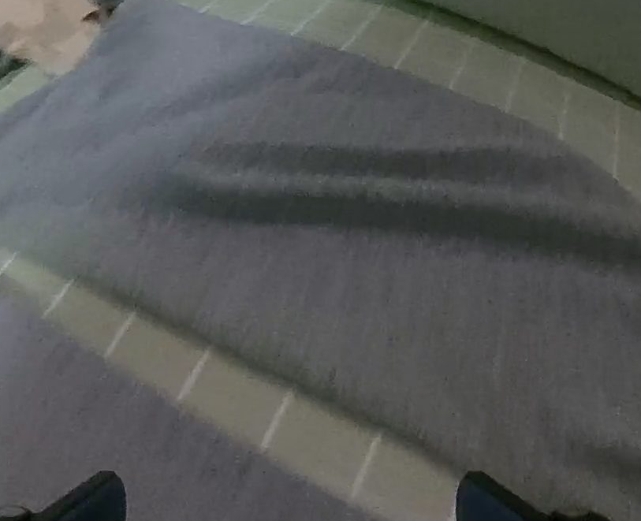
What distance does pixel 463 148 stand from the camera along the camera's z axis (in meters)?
0.313

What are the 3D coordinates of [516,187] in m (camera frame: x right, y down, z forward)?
(0.103, -0.040, 0.300)

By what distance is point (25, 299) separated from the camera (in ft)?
0.829

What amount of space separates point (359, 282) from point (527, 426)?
0.321ft

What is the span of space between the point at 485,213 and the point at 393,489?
0.470 feet

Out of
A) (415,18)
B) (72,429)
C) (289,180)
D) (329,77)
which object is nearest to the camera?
(72,429)

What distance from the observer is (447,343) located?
0.249 m

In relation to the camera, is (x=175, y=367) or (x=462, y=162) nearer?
(x=175, y=367)

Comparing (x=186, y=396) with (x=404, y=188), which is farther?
(x=404, y=188)

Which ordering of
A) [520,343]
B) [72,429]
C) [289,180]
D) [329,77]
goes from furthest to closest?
[329,77] → [289,180] → [520,343] → [72,429]

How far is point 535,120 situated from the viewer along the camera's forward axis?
1.188 feet

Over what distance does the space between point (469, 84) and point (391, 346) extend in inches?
8.43

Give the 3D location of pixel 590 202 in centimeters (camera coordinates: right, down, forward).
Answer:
(14.7, -3.5, 29.9)

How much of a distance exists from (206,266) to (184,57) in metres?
0.178

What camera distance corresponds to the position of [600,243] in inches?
11.05

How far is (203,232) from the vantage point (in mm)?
282

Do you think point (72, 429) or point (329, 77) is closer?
point (72, 429)

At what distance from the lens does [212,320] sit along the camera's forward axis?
251mm

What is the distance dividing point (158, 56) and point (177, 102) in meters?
0.056

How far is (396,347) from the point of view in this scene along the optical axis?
24.6 centimetres

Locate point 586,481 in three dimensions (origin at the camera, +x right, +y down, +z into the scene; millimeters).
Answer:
(111, 87, 213)

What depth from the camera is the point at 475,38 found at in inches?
16.39

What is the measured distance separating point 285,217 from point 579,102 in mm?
241
